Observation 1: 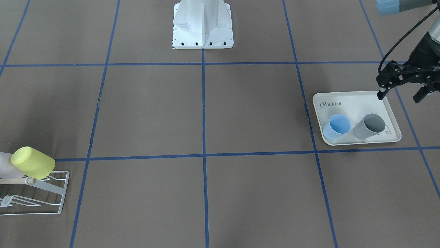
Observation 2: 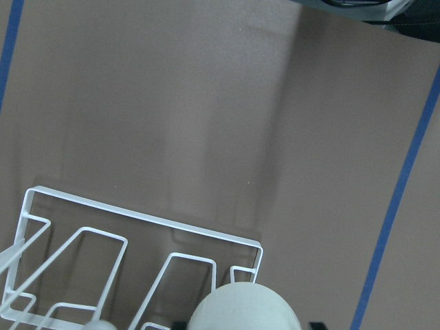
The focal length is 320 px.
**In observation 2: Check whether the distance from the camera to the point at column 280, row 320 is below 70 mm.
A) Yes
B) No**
B

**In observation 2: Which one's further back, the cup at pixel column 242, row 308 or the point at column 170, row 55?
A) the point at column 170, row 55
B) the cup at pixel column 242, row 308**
A

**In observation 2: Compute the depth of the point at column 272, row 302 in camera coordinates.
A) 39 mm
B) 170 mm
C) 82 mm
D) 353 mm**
B

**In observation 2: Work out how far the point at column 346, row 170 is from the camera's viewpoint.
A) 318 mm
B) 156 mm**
A

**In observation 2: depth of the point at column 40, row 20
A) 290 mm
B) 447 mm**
A

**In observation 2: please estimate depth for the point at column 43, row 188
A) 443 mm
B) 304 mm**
B

